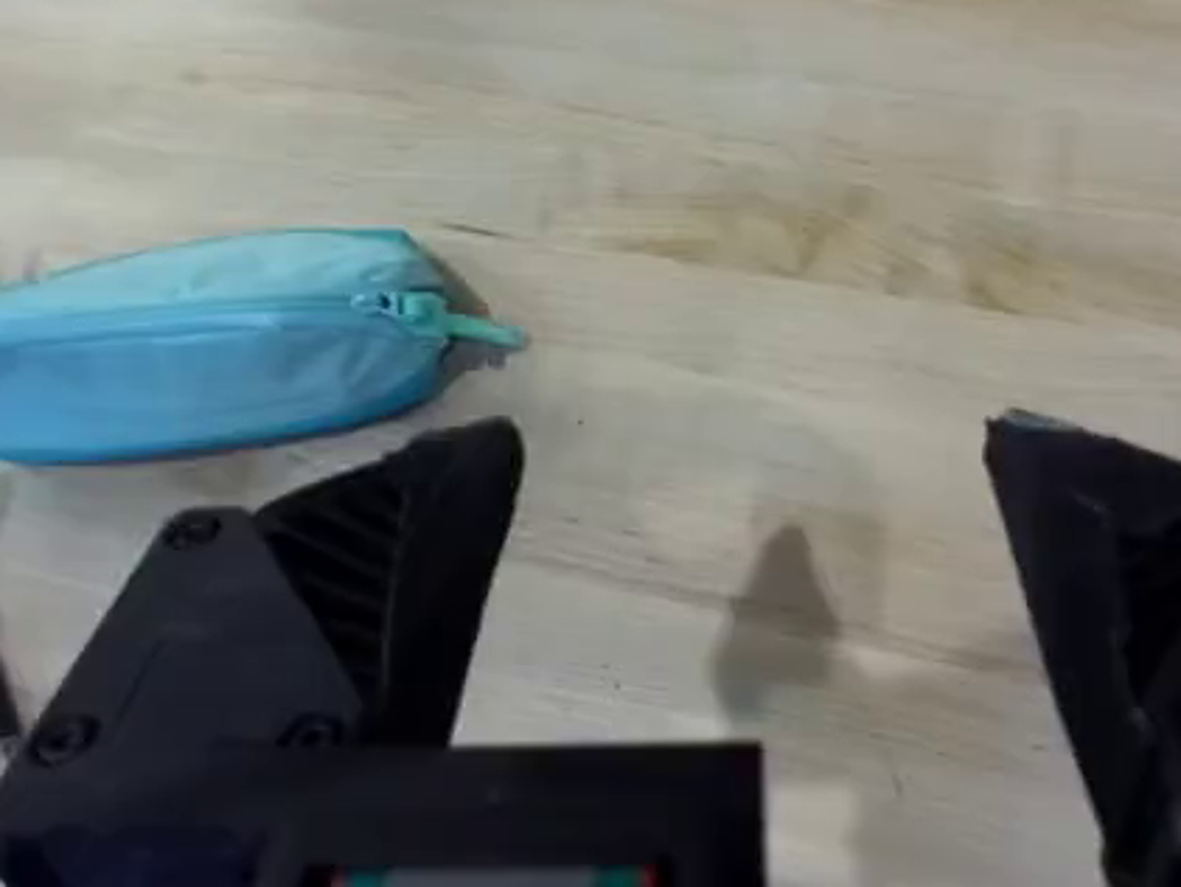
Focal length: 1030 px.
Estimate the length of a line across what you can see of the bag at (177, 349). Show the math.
Physical size ≈ 8.4 cm
Opposite edges: (164, 249), (192, 452)
Size in the image = sqrt((192 - 164)^2 + (452 - 249)^2) = 205 px
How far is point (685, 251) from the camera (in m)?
0.434
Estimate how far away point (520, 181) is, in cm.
45.6
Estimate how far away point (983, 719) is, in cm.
36.6
